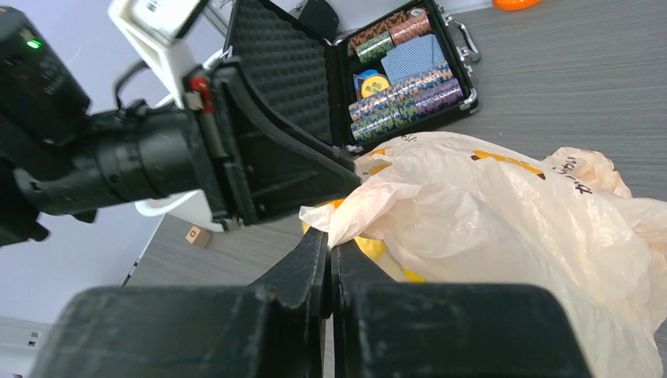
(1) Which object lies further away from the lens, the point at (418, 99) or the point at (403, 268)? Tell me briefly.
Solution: The point at (418, 99) is more distant.
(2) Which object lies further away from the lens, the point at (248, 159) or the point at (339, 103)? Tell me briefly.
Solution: The point at (339, 103) is more distant.
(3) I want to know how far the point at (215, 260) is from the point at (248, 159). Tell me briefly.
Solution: Around 0.47m, point to point.
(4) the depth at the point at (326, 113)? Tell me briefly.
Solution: 0.59m, roughly.
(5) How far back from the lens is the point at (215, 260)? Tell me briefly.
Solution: 0.63m or so.
